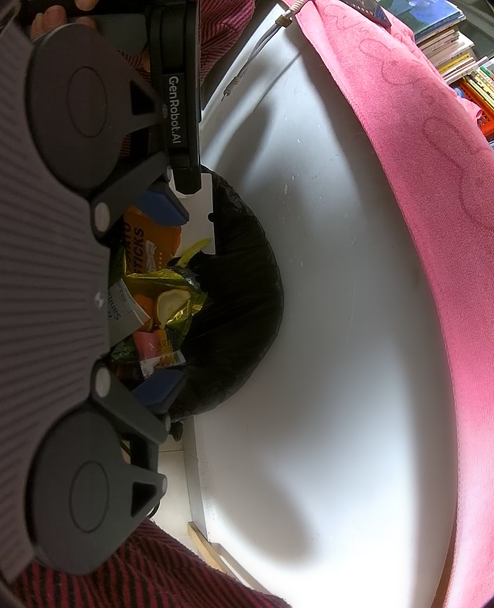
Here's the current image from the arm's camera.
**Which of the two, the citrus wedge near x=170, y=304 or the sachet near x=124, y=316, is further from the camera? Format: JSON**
{"estimate": "citrus wedge"}

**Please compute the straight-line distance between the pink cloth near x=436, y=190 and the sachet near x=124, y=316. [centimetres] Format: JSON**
{"estimate_cm": 32.2}

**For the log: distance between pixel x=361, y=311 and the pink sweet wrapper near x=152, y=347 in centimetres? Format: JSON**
{"estimate_cm": 23.4}

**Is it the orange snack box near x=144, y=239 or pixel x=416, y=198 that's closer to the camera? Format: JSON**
{"estimate": "pixel x=416, y=198"}

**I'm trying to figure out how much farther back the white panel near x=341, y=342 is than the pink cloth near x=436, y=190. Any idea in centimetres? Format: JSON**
{"estimate_cm": 12.1}

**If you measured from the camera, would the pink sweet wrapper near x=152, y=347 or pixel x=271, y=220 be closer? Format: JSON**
{"estimate": "pink sweet wrapper near x=152, y=347"}

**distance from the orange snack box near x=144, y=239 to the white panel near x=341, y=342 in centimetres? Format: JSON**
{"estimate_cm": 23.4}

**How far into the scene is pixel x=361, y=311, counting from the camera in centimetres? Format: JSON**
{"estimate_cm": 24.4}

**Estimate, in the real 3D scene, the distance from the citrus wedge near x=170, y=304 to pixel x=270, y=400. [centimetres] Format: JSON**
{"estimate_cm": 18.6}

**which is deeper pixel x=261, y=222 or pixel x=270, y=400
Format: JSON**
{"estimate": "pixel x=261, y=222"}

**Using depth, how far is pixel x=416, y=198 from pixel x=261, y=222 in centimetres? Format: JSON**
{"estimate_cm": 26.8}

